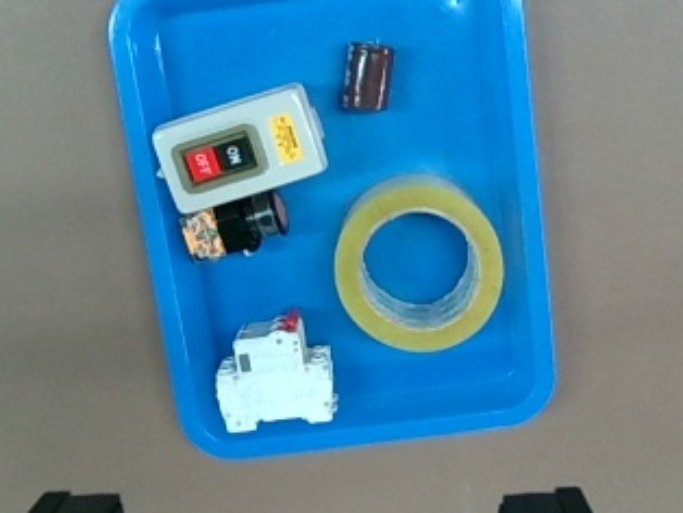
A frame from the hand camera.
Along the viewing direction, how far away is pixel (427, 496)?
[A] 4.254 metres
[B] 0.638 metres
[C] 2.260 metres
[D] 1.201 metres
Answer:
[B]
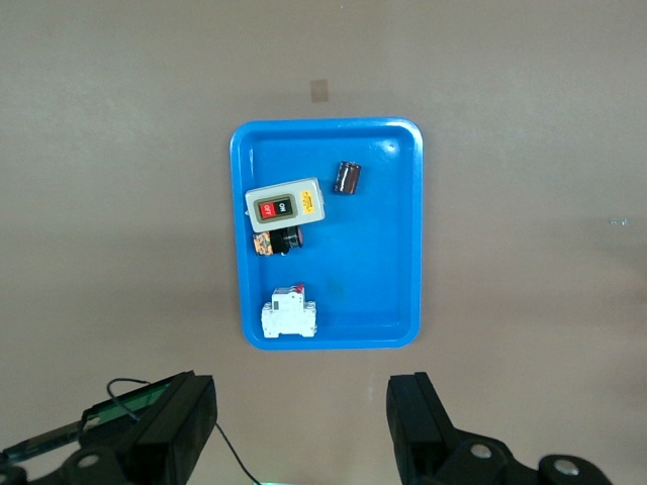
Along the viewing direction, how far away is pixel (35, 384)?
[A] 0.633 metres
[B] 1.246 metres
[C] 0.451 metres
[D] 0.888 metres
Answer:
[A]
